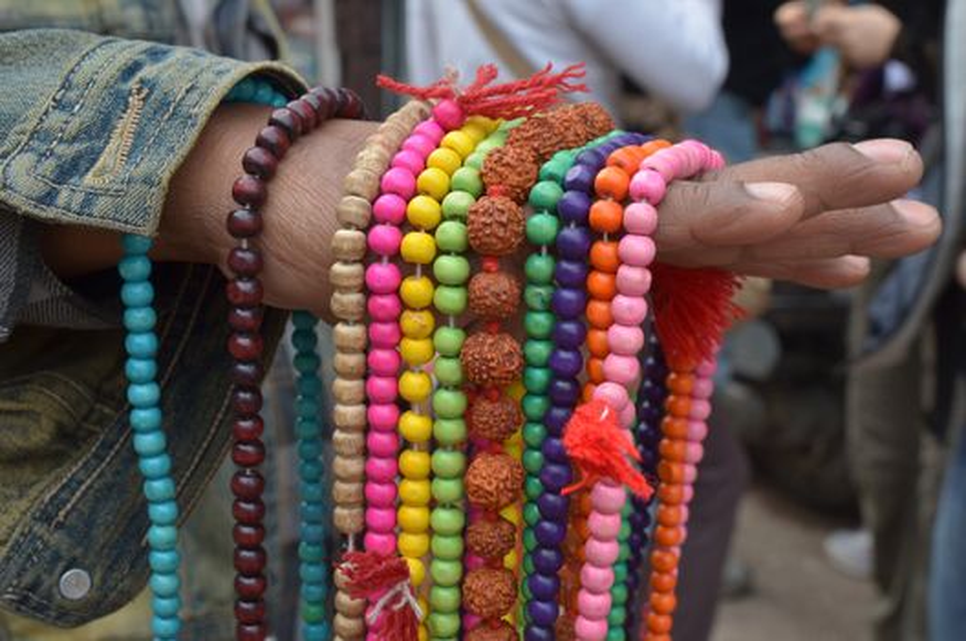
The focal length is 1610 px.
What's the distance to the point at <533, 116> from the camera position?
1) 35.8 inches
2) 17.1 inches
2
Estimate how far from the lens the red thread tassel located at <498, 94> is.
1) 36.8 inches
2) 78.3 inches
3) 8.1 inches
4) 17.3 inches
4
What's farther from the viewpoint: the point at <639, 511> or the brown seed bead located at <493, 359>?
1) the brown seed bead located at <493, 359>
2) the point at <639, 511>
2
